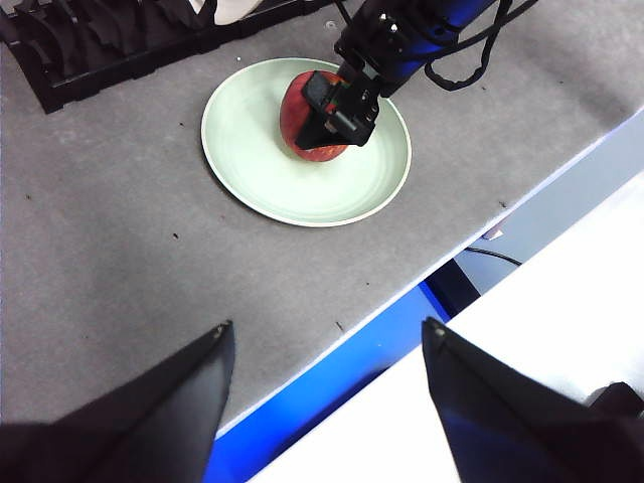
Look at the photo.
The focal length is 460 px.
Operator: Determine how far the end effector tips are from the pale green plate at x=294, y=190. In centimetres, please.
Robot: 30.8 centimeters
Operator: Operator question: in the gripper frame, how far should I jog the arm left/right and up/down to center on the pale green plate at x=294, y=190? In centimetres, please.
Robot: 3.3 centimeters to the left and 3.3 centimeters down
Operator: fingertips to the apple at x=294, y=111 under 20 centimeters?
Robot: Nope
